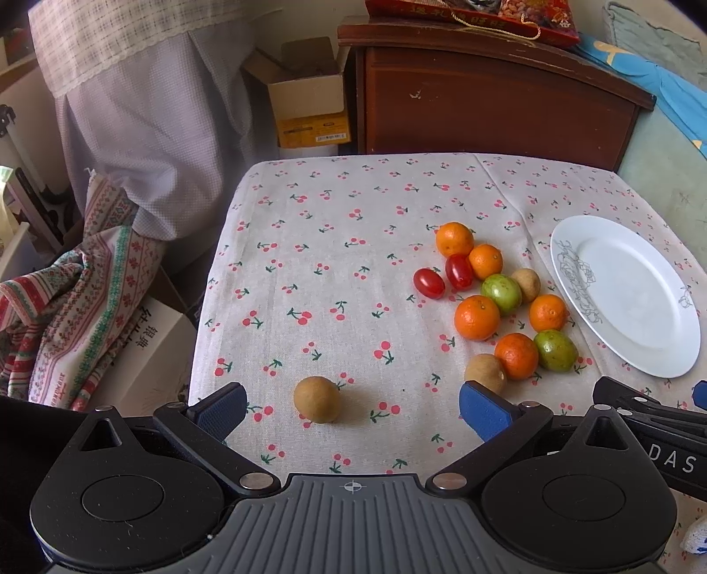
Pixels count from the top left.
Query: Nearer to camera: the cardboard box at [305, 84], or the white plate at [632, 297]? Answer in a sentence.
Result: In this photo, of the cardboard box at [305, 84] and the white plate at [632, 297], the one closer to the camera is the white plate.
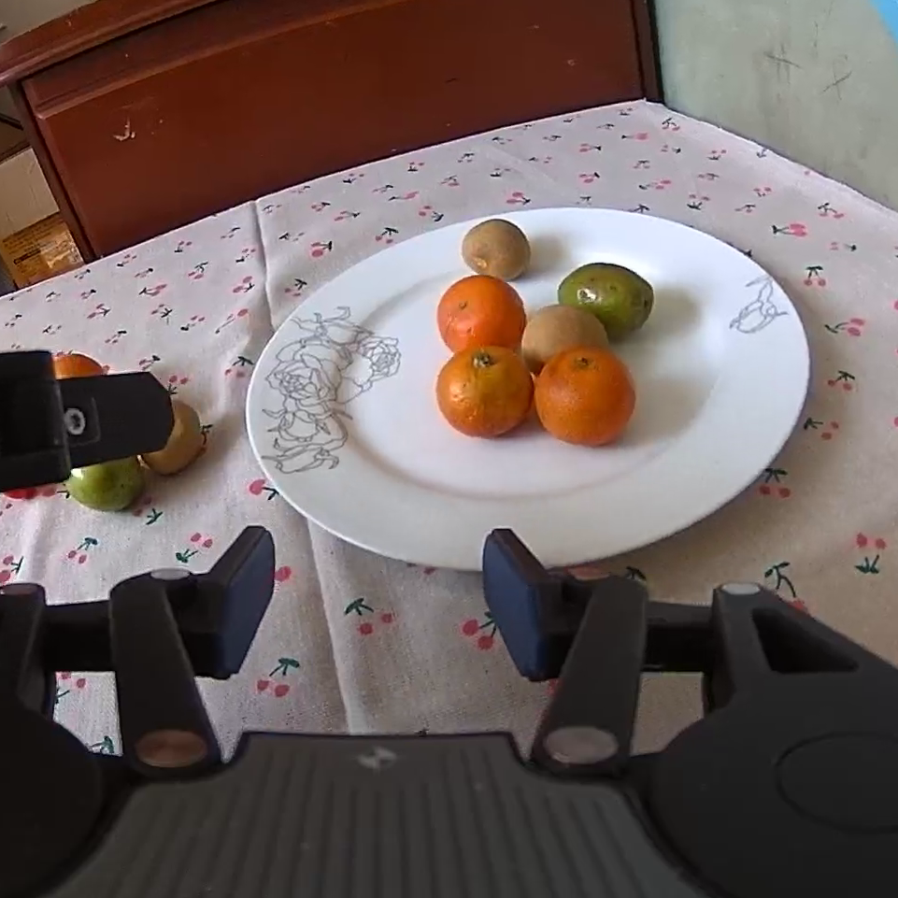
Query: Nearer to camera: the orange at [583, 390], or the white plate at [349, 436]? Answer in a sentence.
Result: In this photo, of the orange at [583, 390] and the white plate at [349, 436], the one closer to the camera is the orange.
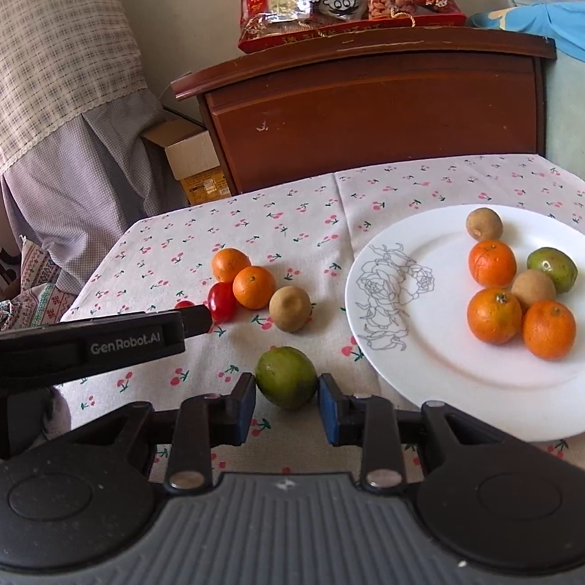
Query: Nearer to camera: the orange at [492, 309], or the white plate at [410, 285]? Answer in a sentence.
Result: In this photo, of the orange at [492, 309] and the white plate at [410, 285], the one closer to the camera is the orange.
